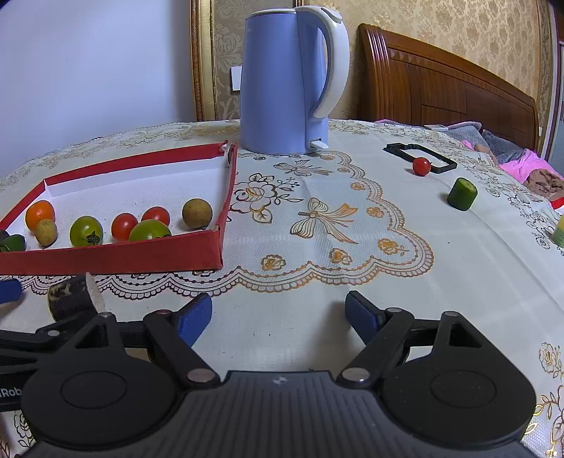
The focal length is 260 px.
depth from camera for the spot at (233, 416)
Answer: 4.4cm
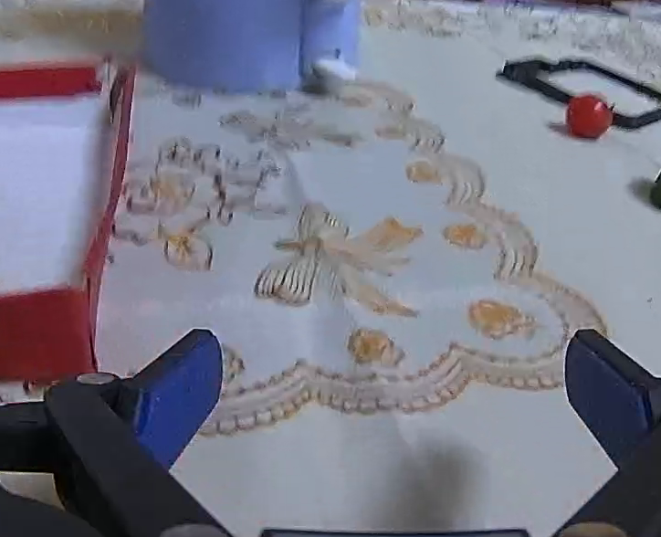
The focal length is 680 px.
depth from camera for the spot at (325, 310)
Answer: 23.5cm
